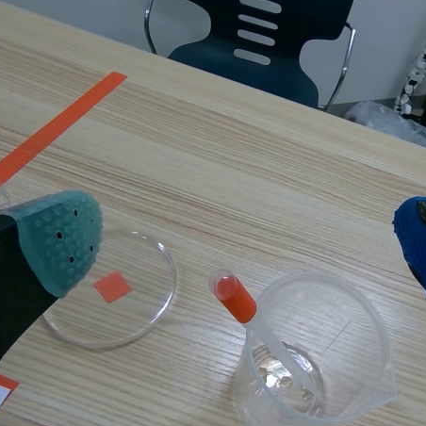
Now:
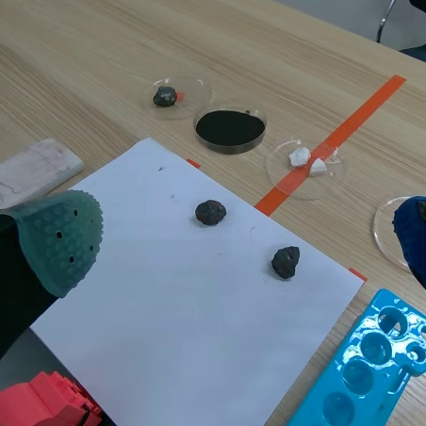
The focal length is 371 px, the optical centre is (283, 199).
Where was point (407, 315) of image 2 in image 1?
out of view
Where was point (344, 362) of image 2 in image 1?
out of view
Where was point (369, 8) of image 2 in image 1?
[137, 0]
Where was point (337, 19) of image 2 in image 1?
[103, 13]
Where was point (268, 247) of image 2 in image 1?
out of view
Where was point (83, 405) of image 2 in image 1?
out of view
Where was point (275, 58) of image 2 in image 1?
out of view
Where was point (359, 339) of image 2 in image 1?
out of view
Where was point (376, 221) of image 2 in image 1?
hidden
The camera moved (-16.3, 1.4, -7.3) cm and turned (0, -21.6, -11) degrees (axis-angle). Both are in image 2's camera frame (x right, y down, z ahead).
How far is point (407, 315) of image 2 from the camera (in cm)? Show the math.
Match in image 1: out of view, so can't triangulate
Depth by eye ~ 24.7 cm
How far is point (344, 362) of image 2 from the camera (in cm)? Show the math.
Match in image 1: out of view, so can't triangulate
Depth by eye ~ 22.6 cm
